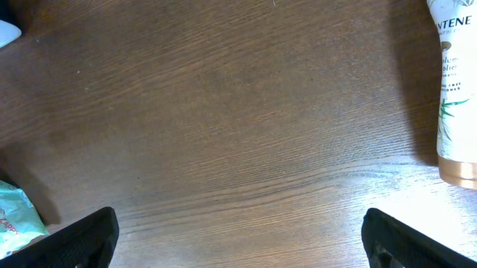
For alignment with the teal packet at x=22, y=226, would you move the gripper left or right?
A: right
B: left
B
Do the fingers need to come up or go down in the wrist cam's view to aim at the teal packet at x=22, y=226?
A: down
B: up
A
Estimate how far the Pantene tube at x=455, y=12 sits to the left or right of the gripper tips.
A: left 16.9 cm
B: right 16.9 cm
B
